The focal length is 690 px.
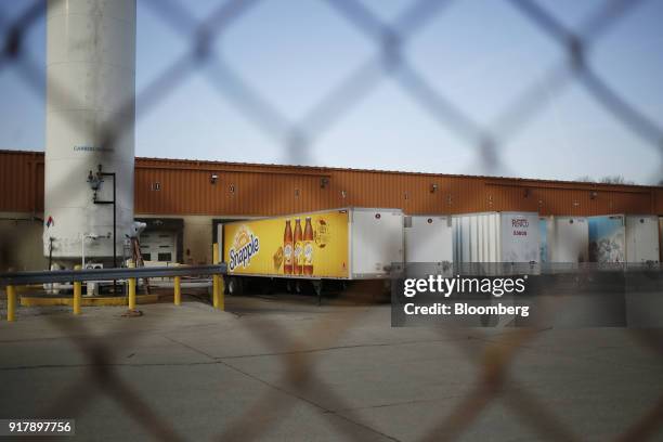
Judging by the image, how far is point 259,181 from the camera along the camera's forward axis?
2742 mm

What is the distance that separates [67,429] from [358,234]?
46.5ft

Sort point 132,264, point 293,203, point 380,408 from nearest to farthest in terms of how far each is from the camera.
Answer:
point 293,203
point 380,408
point 132,264

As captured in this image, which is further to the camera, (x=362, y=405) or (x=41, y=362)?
(x=41, y=362)

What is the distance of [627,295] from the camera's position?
22625 mm

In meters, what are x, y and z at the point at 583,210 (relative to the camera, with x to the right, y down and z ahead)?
(2.16, -0.09, 5.94)

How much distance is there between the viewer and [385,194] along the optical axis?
1324cm

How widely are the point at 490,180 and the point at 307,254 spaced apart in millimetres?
18535

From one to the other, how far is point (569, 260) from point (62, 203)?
20831 mm

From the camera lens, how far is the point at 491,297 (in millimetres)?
10562

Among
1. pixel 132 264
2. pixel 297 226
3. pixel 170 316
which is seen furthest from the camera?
pixel 297 226

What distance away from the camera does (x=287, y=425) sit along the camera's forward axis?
18.8ft

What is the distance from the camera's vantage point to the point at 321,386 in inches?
290

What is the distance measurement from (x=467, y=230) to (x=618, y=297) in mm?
5346

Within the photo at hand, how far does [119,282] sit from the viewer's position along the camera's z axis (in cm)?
2008

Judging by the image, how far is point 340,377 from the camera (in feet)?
25.6

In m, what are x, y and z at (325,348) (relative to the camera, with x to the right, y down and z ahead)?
(-0.09, 1.86, 10.10)

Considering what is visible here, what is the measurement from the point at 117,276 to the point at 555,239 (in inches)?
734

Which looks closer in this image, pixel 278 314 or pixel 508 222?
pixel 278 314

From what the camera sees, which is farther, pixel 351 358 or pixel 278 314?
pixel 278 314

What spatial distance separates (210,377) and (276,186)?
506 centimetres

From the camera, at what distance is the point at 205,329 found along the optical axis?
12.6m

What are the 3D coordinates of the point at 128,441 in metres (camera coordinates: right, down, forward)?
(-1.51, 1.64, 5.14)
